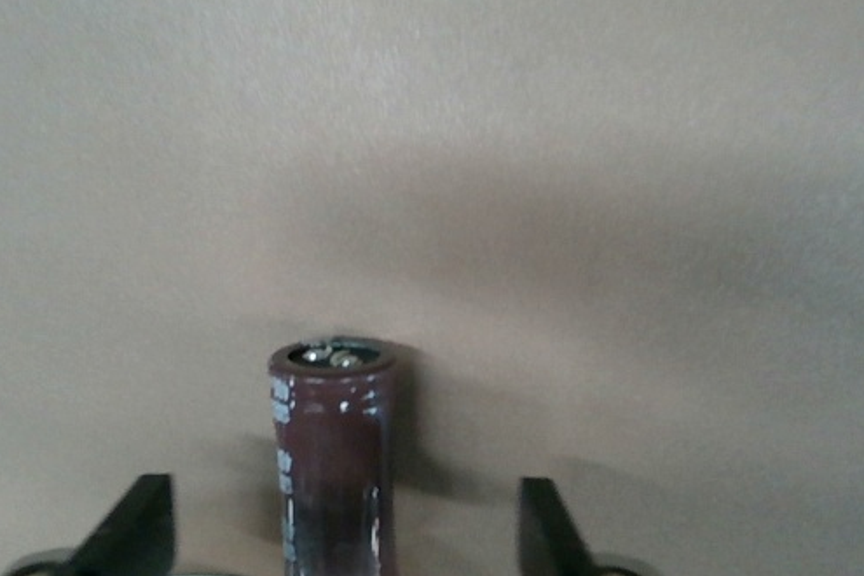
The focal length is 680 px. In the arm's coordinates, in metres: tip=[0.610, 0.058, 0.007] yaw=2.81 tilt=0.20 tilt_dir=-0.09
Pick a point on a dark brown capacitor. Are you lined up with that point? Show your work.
Dark brown capacitor: pixel (337, 479)
Spot straight below the gripper: (345, 521)
Error right in the picture: about 0.002 m
Error up in the picture: about 0.018 m
Picture right, in the arm's axes = (cos(yaw), sin(yaw)) = (cos(2.81), sin(2.81)) = (-0.946, 0.326)
Picture up, in the arm's axes = (-sin(yaw), cos(yaw)) = (-0.326, -0.946)
Move = error right * picture right + error up * picture up = 0.002 * (-0.946, 0.326) + 0.018 * (-0.326, -0.946) = (-0.008, -0.016) m
New position = tip + move = (0.610, 0.058) + (-0.008, -0.016) = (0.602, 0.042) m
Length of the move = sqrt((-0.008)^2 + (-0.016)^2) = 0.018 m
Lined up (within 0.02 m)? 0.018 < 0.02, so yes
